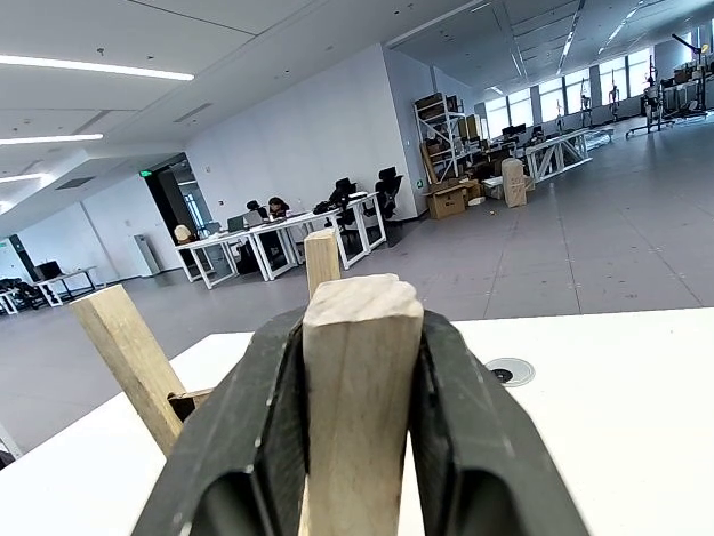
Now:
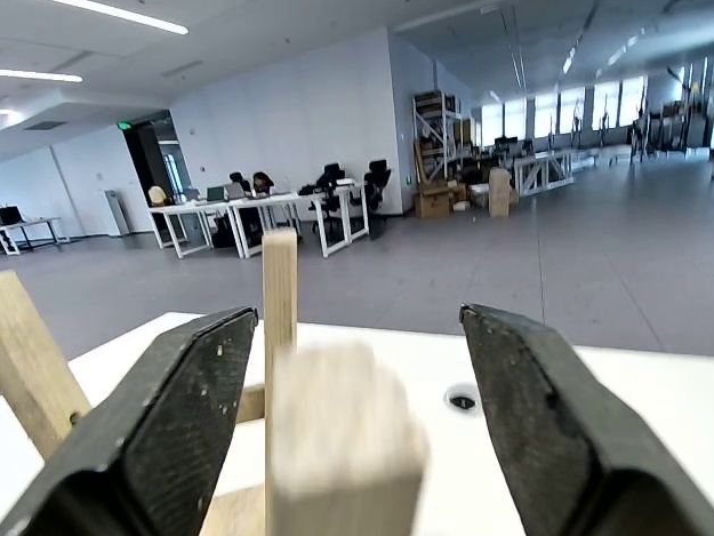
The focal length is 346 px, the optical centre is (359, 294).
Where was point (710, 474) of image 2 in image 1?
out of view
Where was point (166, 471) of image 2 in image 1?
on the gripper
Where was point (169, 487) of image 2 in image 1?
on the gripper
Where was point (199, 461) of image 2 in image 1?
on the gripper
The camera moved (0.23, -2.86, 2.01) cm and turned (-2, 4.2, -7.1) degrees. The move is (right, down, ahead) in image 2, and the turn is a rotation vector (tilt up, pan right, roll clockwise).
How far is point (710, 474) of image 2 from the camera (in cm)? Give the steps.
Same point in image 1: out of view, so can't triangulate
Depth ~ 27.3 cm
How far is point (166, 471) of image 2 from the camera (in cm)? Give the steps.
Same point in image 1: it moves with the camera, so can't triangulate
Depth ~ 5.8 cm
